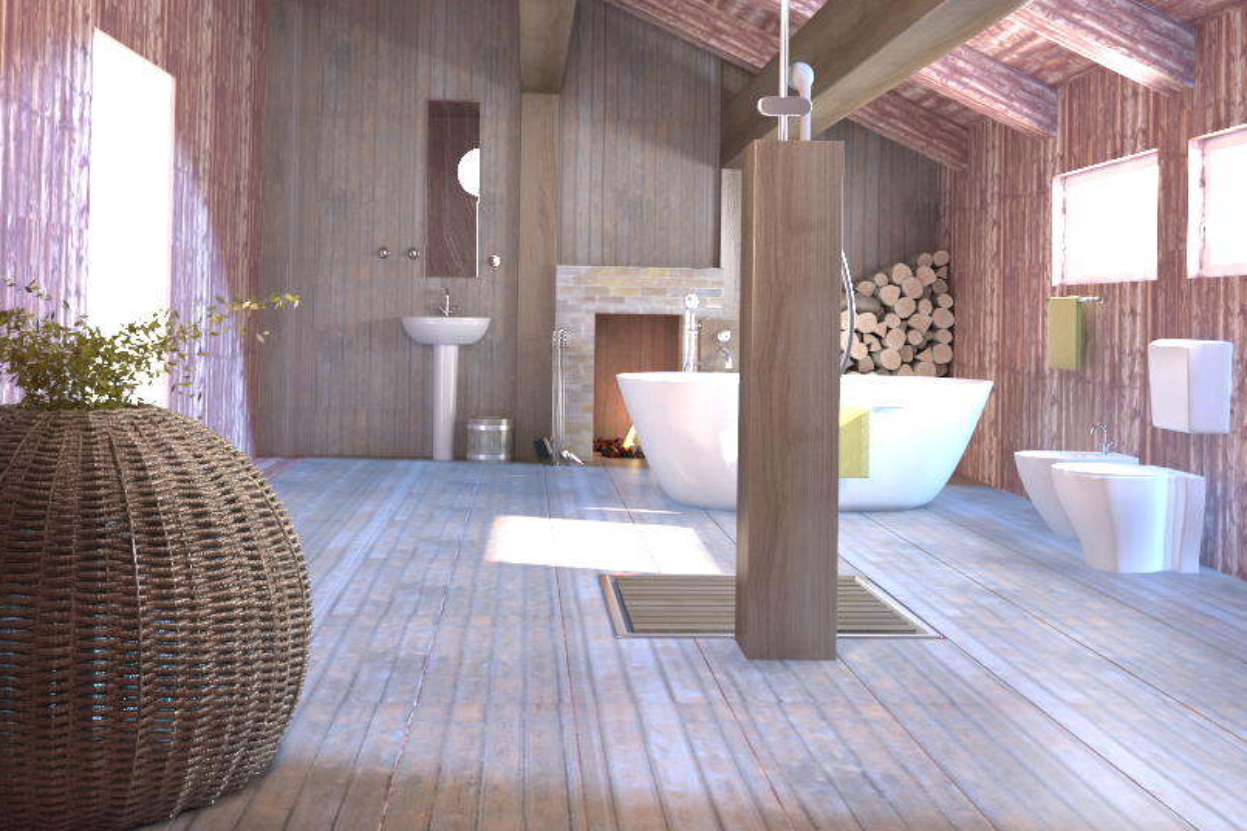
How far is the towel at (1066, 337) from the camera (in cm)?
686.4
